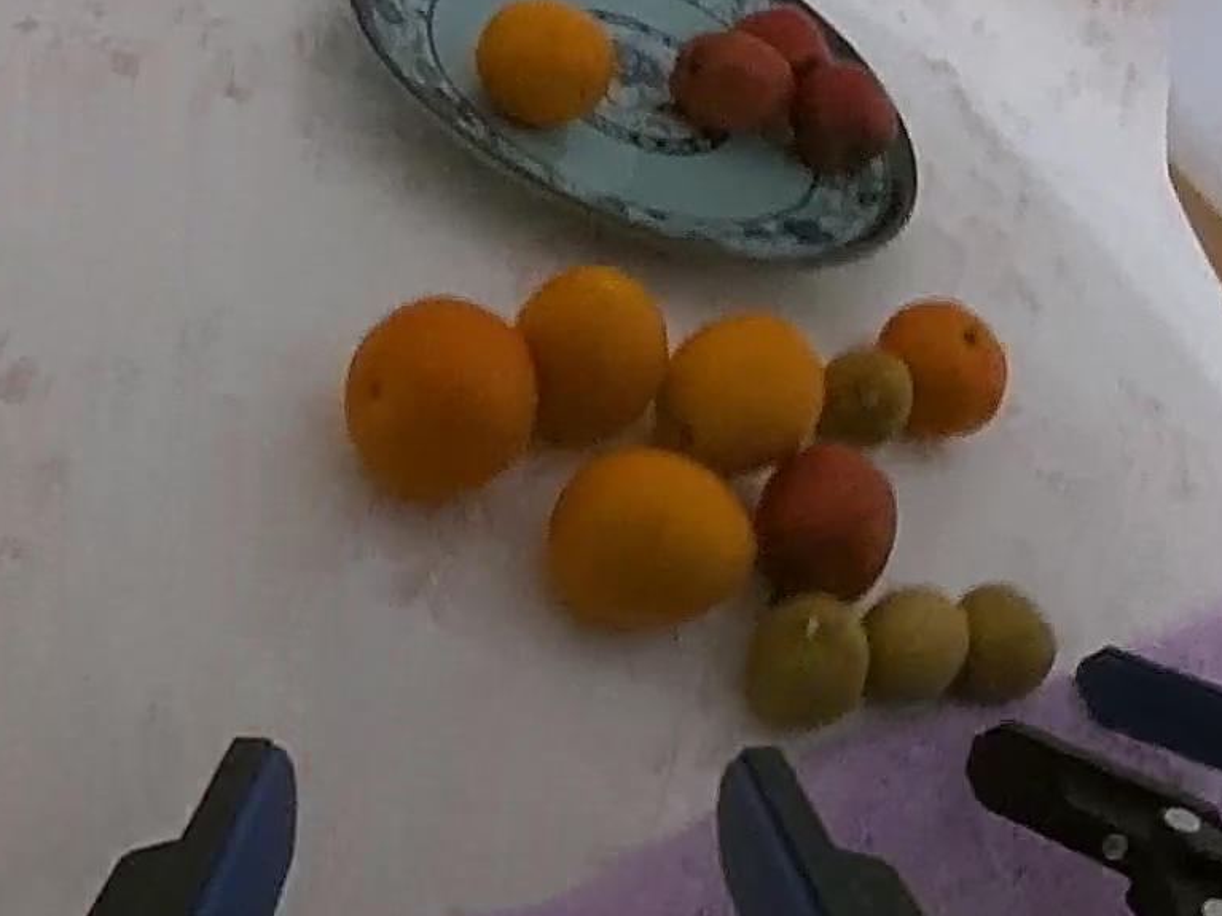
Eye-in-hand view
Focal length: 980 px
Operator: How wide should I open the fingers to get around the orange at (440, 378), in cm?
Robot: 3.4 centimeters
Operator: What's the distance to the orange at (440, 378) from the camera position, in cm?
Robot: 16.3 centimeters
